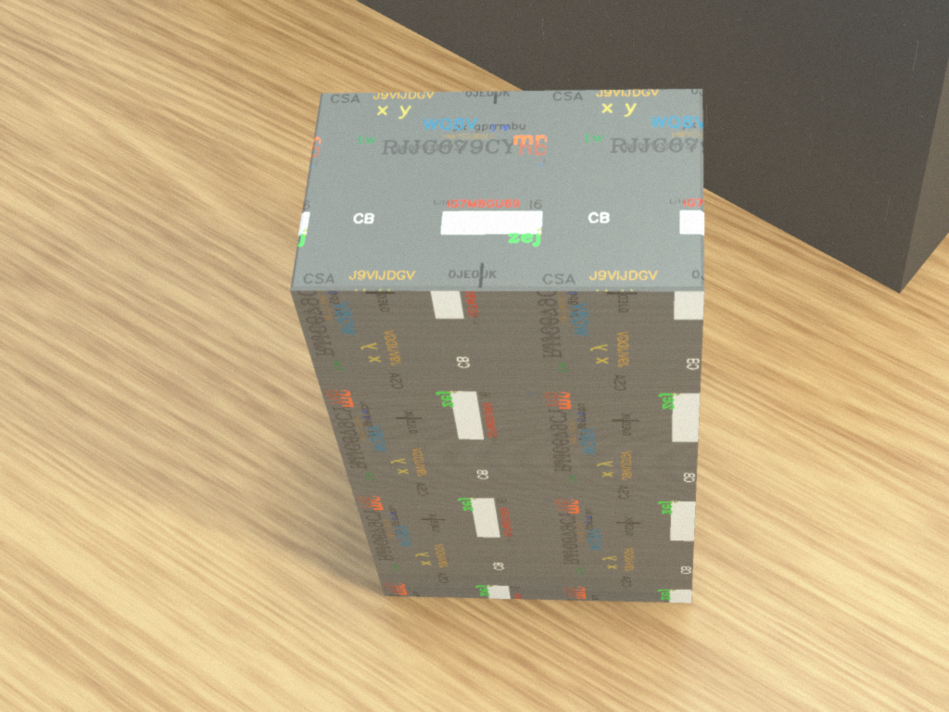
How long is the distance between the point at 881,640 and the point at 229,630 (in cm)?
20.1

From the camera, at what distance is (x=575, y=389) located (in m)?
0.419

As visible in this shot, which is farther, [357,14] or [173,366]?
[357,14]

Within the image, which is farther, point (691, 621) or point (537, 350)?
point (691, 621)

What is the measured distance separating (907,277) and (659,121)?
0.642 ft

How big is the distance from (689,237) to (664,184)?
17mm

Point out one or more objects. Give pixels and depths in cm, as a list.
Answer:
- box (512, 335): 40.0 cm

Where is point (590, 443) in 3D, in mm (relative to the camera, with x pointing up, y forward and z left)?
(-23, 440, -31)

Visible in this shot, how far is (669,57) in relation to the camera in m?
0.565

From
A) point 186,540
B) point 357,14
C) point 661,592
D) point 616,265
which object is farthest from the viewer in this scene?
point 357,14

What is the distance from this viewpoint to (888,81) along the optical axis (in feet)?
1.647

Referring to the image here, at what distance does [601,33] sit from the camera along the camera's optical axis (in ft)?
1.907

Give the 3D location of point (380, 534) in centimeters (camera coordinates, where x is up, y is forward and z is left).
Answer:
(-5.2, 49.2, 2.8)

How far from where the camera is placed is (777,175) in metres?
0.573

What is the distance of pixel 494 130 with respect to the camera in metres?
0.412

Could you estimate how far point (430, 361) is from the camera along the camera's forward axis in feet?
1.353

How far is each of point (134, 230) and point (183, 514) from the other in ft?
0.407

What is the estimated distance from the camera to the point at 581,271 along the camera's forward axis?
0.386 meters
